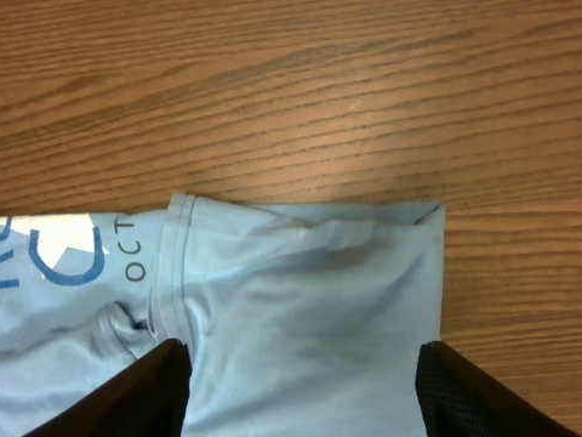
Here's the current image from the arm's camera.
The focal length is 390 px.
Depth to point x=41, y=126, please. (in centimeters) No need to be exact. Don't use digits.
Twenty-nine centimetres.

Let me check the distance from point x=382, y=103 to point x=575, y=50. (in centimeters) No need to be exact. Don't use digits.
Thirteen centimetres.

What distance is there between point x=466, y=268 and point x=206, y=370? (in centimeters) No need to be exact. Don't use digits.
Nineteen centimetres.

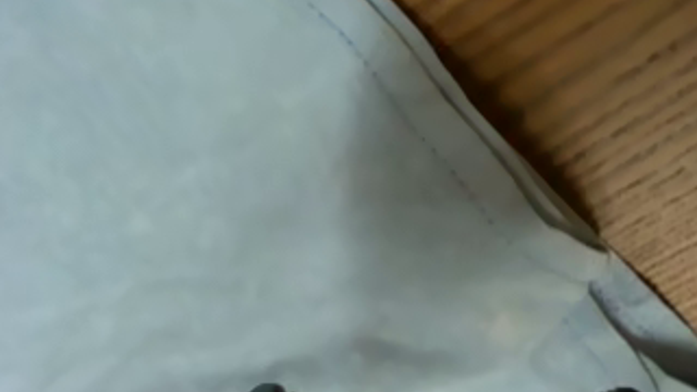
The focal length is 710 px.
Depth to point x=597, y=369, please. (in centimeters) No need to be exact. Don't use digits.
Nineteen centimetres.

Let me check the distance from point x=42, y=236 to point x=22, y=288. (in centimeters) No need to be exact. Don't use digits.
Two centimetres.

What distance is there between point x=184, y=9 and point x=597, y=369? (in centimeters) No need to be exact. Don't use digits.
Fourteen centimetres.

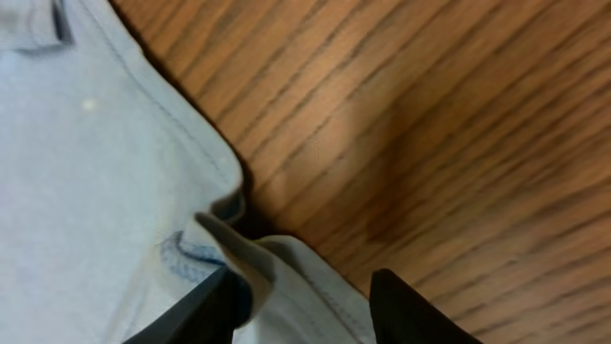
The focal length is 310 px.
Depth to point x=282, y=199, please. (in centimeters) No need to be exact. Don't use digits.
Twelve centimetres.

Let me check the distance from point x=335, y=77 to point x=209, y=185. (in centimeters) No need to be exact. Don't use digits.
Six centimetres.

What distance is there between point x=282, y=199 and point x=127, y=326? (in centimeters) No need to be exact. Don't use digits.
Eleven centimetres.

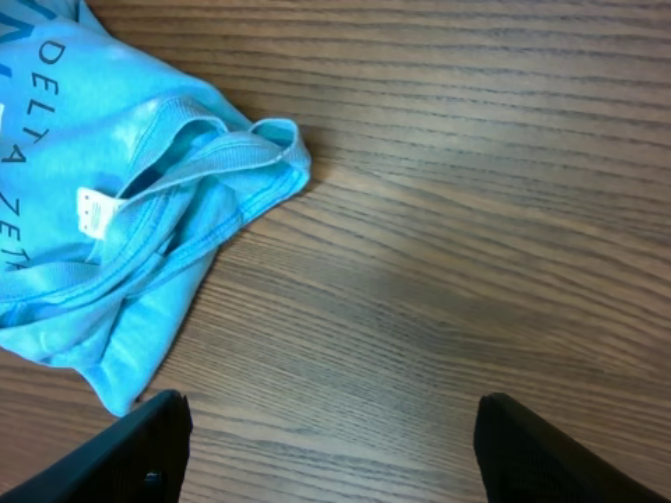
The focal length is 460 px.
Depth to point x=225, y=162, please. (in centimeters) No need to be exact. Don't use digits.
Twenty-three centimetres.

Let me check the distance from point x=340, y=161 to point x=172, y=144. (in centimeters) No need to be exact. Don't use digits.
Nine centimetres.

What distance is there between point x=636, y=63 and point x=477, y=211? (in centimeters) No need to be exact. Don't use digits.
Ten centimetres.

